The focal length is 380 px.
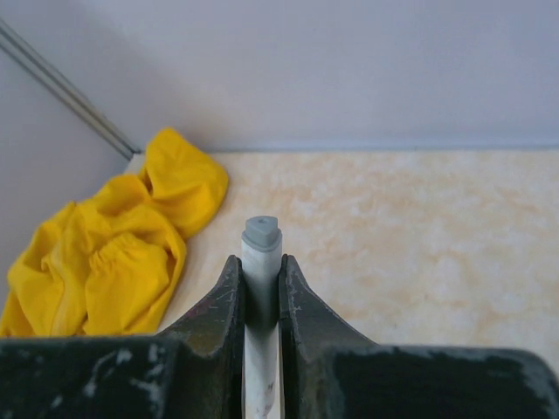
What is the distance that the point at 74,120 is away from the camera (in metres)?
0.779

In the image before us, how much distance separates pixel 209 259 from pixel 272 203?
0.128 metres

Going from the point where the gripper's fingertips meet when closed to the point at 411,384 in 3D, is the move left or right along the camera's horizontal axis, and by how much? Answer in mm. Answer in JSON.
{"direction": "right", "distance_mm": 16}

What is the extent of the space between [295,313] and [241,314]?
1.3cm

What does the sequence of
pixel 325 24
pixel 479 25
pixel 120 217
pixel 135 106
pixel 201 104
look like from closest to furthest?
1. pixel 479 25
2. pixel 325 24
3. pixel 120 217
4. pixel 201 104
5. pixel 135 106

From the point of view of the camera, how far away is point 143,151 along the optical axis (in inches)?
34.59

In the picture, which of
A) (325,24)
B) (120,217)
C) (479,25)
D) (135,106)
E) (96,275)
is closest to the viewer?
(479,25)

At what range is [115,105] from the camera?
748mm

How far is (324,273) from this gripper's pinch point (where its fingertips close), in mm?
340

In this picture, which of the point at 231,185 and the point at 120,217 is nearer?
the point at 120,217

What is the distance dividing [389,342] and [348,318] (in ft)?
0.177

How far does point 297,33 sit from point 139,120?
0.444 meters

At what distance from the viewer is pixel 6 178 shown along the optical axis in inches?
26.90

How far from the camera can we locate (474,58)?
39.5 cm

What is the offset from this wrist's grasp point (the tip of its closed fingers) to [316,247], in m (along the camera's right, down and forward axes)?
(0.054, 0.029, 0.356)

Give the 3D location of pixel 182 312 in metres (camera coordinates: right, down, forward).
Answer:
(-0.141, 0.149, 0.543)

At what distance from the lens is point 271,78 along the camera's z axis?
528mm

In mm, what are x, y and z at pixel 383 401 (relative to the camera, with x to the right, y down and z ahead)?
(9, 16, 32)

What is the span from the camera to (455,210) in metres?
0.449

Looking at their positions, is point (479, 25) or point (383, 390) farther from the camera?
point (479, 25)

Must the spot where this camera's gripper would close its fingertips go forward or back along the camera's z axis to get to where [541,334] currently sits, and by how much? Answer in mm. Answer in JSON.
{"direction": "forward", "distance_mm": 198}

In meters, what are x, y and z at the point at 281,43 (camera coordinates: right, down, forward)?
(0.003, -0.207, 0.469)

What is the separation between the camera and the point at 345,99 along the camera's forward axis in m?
0.511

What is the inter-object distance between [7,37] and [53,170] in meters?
0.245

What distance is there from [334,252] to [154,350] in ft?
1.520

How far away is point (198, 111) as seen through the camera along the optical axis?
65.8cm

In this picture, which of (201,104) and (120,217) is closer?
(120,217)
